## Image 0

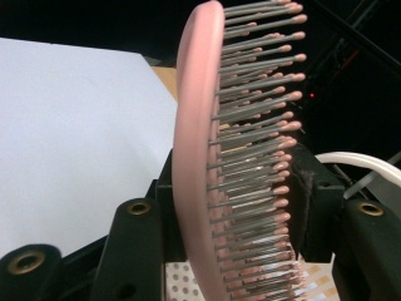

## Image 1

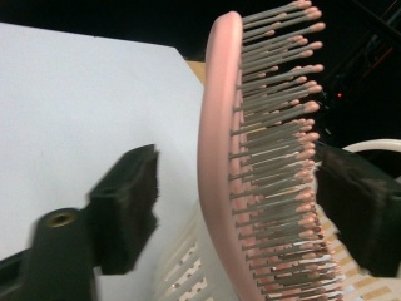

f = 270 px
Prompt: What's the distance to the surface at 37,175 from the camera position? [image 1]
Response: 197 mm.

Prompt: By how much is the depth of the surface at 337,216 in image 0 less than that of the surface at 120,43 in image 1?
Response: 288 mm.

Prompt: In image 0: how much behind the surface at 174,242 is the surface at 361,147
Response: 1339 mm.

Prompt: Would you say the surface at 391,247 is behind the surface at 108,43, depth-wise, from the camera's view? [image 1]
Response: No.

